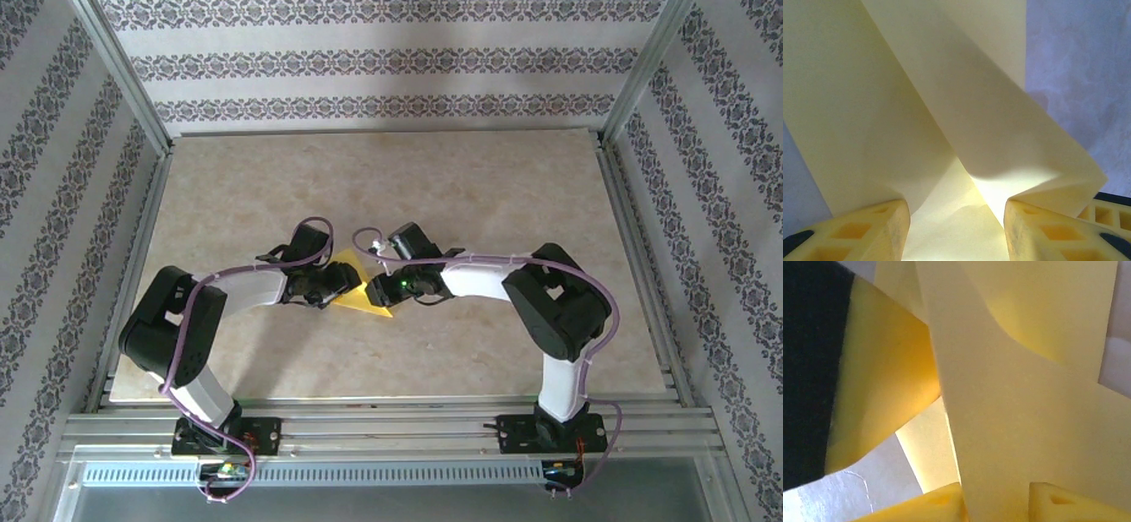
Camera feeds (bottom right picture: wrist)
In 3D, how far are the fingertips from the paper near (1016, 419)? A rough figure will do.
=> 2 cm
